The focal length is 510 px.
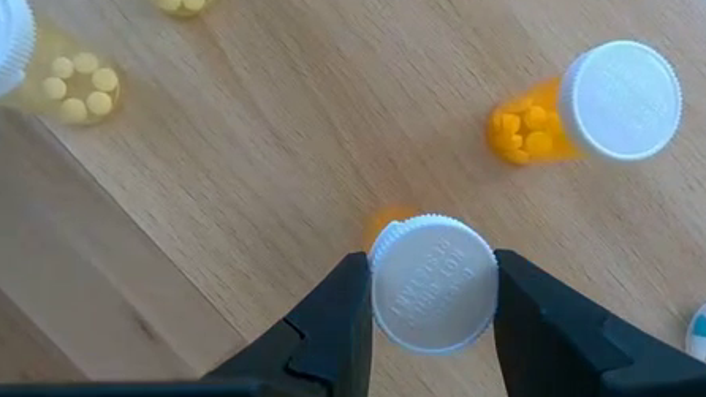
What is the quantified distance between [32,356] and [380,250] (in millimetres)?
280

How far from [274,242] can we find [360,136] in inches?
1.70

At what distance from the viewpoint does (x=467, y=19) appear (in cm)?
16.6

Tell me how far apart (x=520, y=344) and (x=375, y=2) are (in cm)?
12.1

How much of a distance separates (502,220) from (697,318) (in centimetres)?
7.8

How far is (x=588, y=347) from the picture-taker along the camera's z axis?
64mm

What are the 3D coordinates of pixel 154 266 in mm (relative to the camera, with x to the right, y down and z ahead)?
(-114, 39, 303)

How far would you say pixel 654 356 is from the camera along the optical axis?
6.4cm

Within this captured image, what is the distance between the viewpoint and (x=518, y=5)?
16.7cm

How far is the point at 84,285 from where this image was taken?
0.299m

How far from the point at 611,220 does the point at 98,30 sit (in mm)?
176

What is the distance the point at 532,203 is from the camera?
0.169 metres

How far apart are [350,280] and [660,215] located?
135 millimetres

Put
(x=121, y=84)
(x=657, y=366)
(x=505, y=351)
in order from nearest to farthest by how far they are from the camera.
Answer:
(x=657, y=366), (x=505, y=351), (x=121, y=84)

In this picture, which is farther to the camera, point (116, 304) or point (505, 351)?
point (116, 304)

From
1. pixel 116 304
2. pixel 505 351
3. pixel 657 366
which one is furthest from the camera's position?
pixel 116 304

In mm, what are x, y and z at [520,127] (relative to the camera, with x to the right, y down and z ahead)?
(54, -23, 161)

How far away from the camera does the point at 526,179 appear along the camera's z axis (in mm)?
168

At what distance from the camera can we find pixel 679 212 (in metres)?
0.172

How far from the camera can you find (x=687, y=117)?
0.172 m

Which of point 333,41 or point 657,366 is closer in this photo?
point 657,366

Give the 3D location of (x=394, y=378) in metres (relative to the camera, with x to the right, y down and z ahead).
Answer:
(0.014, 0.058, 0.166)

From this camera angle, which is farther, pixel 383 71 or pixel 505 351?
pixel 383 71
